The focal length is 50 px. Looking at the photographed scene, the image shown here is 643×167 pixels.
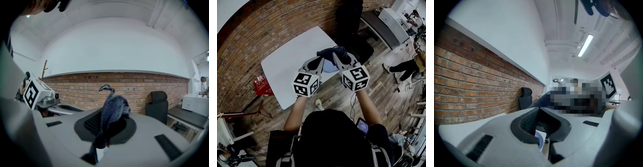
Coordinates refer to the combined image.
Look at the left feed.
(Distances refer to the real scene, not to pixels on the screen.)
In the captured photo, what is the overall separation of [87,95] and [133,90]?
0.667m

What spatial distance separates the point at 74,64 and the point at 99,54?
1.260 ft

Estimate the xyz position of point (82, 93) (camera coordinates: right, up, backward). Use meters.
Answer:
(-0.364, -0.164, -0.723)

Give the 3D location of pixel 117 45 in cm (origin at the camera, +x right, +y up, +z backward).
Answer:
(15.6, 51.8, -57.6)

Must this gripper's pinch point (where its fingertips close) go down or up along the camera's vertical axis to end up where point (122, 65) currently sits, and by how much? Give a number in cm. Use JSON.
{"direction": "up", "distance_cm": 26.4}

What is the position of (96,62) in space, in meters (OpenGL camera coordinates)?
(-0.111, 0.257, -0.586)

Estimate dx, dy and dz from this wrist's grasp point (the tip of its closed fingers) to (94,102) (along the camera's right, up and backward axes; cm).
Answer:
(-15.1, -23.8, -57.6)

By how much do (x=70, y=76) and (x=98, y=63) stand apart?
2.005 ft

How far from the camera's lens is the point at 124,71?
0.619 metres

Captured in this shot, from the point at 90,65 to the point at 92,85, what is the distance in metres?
0.289

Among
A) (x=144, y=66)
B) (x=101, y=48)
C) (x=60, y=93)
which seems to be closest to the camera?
(x=144, y=66)

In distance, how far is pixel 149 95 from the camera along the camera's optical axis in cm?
59.0

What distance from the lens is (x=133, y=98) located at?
2.035 feet

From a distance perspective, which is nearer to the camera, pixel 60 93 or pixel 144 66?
pixel 144 66

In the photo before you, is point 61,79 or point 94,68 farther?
point 61,79

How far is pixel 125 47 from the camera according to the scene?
1.838 ft

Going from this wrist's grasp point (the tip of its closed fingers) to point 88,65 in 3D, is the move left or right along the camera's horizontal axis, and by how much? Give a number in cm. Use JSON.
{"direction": "left", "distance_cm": 22.2}

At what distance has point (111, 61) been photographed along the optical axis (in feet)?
1.851

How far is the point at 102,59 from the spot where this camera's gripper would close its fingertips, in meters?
0.584

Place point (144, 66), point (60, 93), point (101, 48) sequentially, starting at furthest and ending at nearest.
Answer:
point (60, 93)
point (101, 48)
point (144, 66)

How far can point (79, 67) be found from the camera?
0.615 meters

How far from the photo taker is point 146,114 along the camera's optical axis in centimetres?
44.1

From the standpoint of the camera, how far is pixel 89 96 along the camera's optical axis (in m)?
0.702

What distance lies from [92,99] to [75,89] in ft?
1.153

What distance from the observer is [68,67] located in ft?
2.112

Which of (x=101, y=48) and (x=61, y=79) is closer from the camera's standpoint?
(x=101, y=48)

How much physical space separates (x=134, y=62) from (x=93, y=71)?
53.2cm
